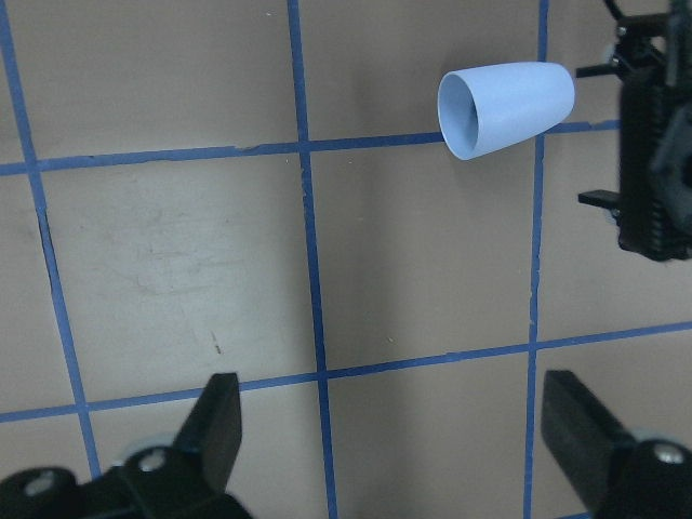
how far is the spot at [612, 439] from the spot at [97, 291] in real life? approx. 48 cm
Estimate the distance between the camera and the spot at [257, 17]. approx. 45 cm
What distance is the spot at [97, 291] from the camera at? approx. 49 cm
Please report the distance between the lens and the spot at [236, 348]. approx. 52 cm
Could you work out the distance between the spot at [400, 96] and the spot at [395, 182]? approx. 8 cm
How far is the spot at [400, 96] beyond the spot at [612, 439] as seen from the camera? approx. 38 cm
